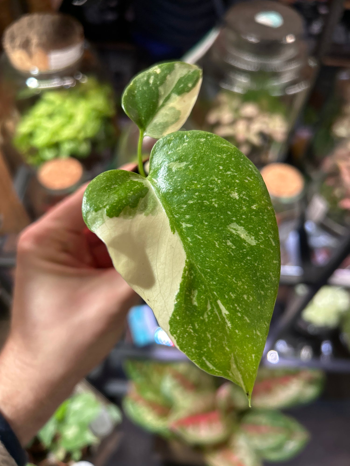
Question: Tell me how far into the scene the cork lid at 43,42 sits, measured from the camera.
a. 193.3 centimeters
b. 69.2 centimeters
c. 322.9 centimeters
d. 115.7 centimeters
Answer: b

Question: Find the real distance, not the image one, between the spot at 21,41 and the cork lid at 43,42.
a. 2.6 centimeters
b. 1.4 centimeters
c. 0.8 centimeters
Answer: a

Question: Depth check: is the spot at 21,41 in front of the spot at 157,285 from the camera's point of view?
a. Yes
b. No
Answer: b

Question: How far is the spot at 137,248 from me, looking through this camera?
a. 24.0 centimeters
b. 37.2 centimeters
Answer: b

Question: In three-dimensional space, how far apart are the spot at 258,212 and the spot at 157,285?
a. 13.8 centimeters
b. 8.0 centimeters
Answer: b

